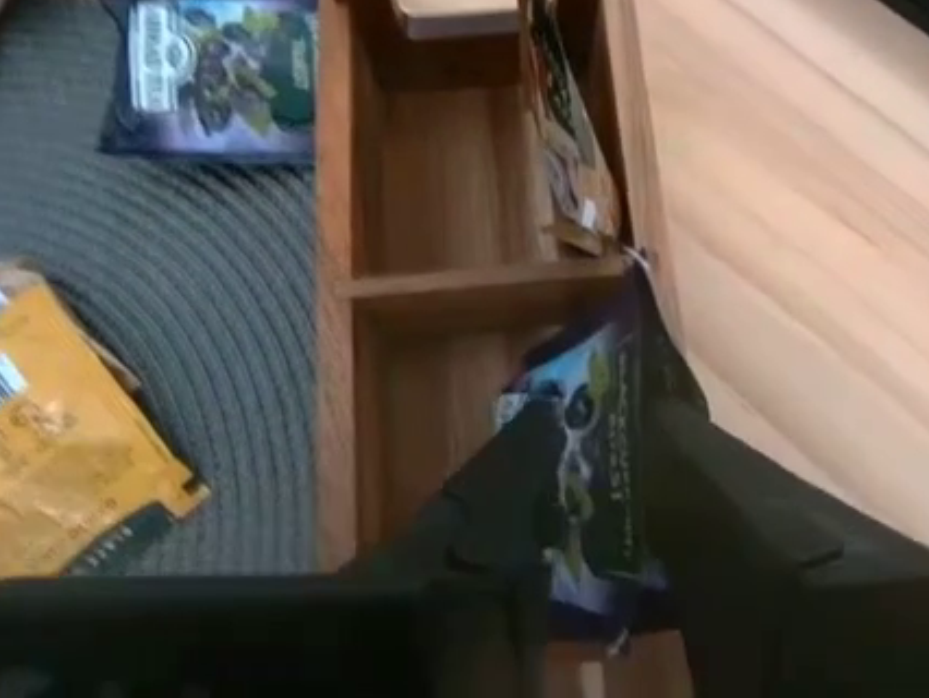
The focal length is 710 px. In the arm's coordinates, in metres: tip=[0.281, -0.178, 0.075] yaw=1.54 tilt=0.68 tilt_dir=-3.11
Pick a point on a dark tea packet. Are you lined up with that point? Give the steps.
Dark tea packet: at (587, 461)
Spot straight below the gripper: (606, 440)
Error right in the picture ≈ -0.003 m
Error up in the picture ≈ -0.003 m
Picture right, in the arm's axes = (cos(yaw), sin(yaw)) = (cos(1.54), sin(1.54)) = (0.031, 1.000)
Picture up, in the arm's axes = (-sin(yaw), cos(yaw)) = (-1.000, 0.031)
Move = error right × picture right + error up × picture up = -0.003 × (0.031, 1.000) + (-0.003) × (-1.000, 0.031) = (0.003, -0.003) m
Goal = tip + move = (0.281, -0.178) + (0.003, -0.003) = (0.284, -0.181) m
Distance to move = √(0.003² + (-0.003)²) = 0.004 m
Lined up (within 0.02 m)? 0.004 < 0.02, so yes
